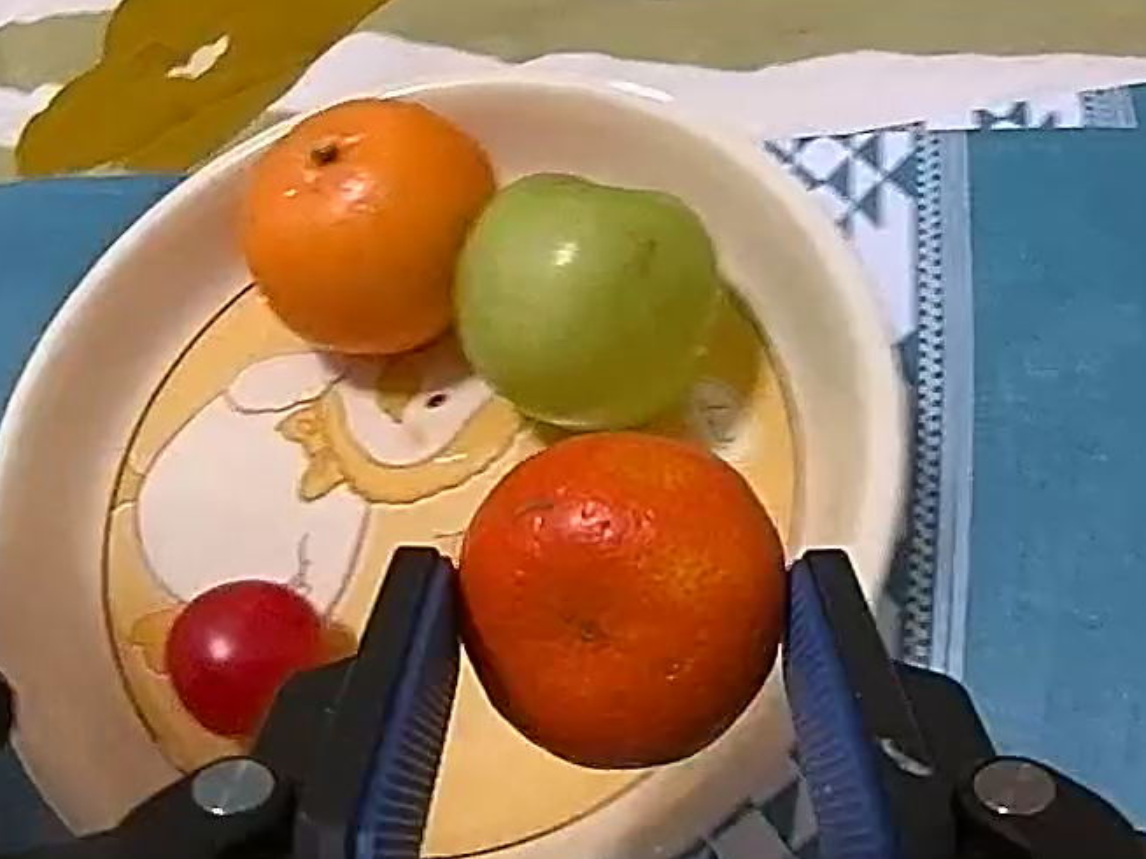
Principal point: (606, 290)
What is the camera-relative position of the green apple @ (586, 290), in cm, with the axes x right, y forward, z up?
=> -0.5, 19.9, 0.4
